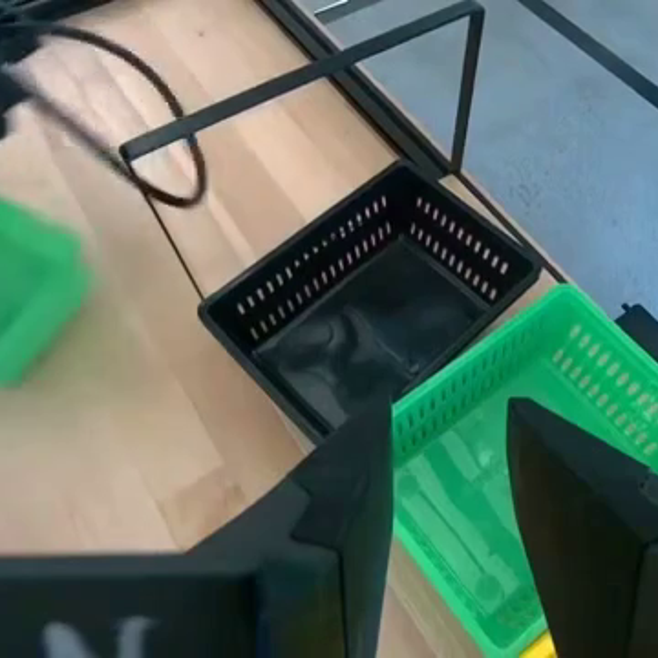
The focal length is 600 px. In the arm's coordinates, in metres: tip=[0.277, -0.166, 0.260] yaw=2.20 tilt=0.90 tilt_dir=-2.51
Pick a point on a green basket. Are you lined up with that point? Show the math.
Green basket: at (585, 403)
Going straight down, the gripper lands at: (421, 599)
Gap right in the image: about 0.096 m
Gap up in the image: about 0.101 m
Image right, in the arm's axes = (cos(yaw), sin(yaw)) = (cos(2.20), sin(2.20)) = (-0.589, 0.808)
Image up, in the arm's axes = (-sin(yaw), cos(yaw)) = (-0.808, -0.589)
Move = gap right * image right + gap up * image up = 0.096 * (-0.589, 0.808) + 0.101 * (-0.808, -0.589) = (-0.138, 0.018) m
Target = tip + move = (0.277, -0.166) + (-0.138, 0.018) = (0.139, -0.148) m
Distance to move = sqrt((-0.138)^2 + 0.018^2) = 0.139 m
Lined up (within 0.02 m)? 0.139 >= 0.02, so no
